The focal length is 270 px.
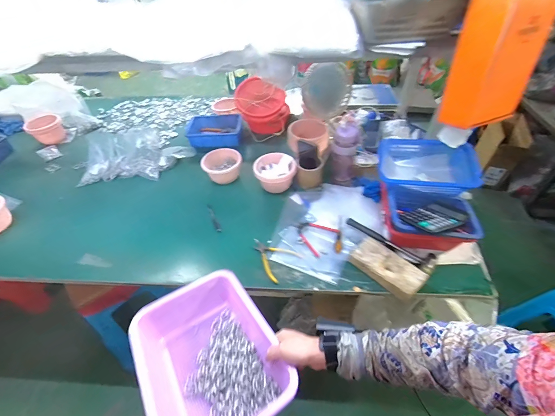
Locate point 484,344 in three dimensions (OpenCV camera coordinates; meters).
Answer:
(0.257, 0.169, 0.339)

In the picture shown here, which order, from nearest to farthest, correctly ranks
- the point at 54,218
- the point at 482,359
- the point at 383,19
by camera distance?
1. the point at 482,359
2. the point at 383,19
3. the point at 54,218

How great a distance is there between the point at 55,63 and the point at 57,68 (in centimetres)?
1.7

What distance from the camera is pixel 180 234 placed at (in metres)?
0.952

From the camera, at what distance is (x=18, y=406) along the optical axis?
1.207 metres

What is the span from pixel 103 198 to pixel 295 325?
1.043m

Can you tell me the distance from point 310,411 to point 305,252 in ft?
3.042

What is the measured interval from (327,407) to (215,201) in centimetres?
108.5

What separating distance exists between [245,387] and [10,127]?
1.842 m

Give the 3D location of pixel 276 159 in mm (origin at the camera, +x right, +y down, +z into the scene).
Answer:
(-3, -186, 1050)

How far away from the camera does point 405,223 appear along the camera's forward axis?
2.414 feet

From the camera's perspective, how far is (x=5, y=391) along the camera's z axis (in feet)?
4.105

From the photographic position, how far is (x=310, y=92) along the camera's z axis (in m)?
1.143

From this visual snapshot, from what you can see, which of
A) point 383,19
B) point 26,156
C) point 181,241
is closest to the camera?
point 383,19

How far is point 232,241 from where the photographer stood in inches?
35.34

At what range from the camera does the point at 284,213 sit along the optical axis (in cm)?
97.4

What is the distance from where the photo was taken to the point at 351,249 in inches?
32.76

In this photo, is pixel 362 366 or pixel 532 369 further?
pixel 362 366

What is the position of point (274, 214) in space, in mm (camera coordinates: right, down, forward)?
(-10, 21, 970)

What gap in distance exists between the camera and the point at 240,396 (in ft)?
1.589

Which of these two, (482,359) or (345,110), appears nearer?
(482,359)

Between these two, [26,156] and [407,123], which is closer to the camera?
[407,123]

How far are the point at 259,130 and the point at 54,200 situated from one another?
90.0 cm
